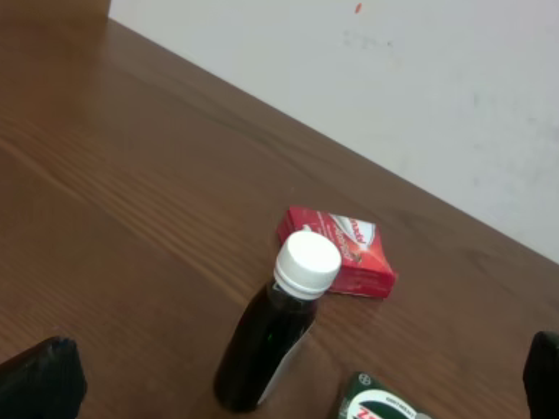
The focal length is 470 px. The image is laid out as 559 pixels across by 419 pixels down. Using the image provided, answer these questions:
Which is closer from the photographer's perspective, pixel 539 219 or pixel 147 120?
pixel 147 120

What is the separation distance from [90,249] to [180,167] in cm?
14.6

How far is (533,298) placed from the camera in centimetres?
49.4

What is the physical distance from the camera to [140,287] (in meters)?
0.32

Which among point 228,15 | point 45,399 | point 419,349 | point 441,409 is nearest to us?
point 45,399

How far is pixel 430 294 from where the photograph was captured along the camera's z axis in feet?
1.42

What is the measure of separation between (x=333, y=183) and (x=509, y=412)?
29.0cm

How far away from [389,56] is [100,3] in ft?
1.45

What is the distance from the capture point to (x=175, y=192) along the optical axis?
1.383 ft

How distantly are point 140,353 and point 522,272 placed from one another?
441 mm

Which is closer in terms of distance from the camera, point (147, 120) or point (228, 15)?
point (147, 120)

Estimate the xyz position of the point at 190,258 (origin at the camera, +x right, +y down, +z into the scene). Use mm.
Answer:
(-67, 37, 360)

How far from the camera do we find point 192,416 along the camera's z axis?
0.26 metres

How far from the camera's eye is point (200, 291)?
336 mm

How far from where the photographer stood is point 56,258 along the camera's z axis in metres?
0.32

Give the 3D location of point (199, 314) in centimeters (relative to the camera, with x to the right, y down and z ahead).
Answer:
(-5.4, 7.1, 31.9)

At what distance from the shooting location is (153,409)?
0.26 metres

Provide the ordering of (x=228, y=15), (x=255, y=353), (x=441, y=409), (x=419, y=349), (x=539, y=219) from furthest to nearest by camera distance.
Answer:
1. (x=228, y=15)
2. (x=539, y=219)
3. (x=419, y=349)
4. (x=441, y=409)
5. (x=255, y=353)

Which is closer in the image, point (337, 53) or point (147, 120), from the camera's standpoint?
point (147, 120)

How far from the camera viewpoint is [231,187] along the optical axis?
0.46m

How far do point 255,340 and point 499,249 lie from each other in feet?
1.38

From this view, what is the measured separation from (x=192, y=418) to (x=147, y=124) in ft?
1.07

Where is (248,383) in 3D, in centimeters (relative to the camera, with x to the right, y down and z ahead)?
(-1.7, 9.5, 25.8)
